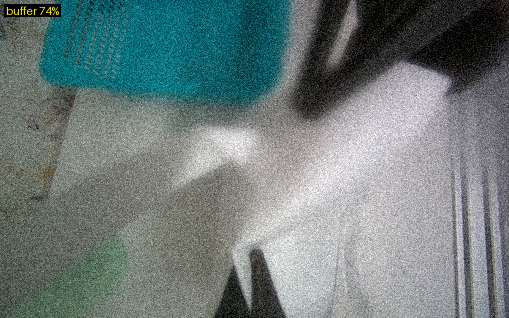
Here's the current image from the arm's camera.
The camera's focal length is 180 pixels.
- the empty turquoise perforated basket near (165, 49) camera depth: 365 mm
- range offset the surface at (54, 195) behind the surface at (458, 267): 78 mm
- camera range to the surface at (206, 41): 359 mm
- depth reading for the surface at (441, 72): 74 mm
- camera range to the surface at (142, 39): 374 mm
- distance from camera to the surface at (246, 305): 63 mm
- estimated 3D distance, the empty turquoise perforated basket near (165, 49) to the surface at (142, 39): 58 mm
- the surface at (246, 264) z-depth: 73 mm
